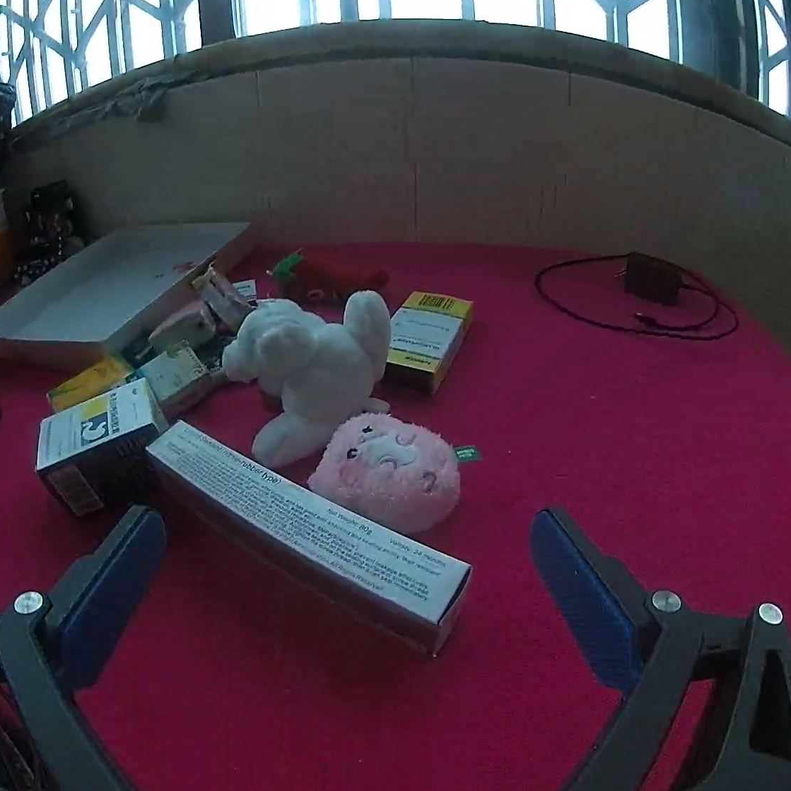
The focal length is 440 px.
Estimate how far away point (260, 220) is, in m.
0.57
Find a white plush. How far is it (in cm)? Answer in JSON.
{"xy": [323, 370], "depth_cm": 25.1}
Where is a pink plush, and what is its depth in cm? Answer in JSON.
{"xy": [394, 471], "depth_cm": 19.7}
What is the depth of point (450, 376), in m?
0.32
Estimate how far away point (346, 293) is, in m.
0.41
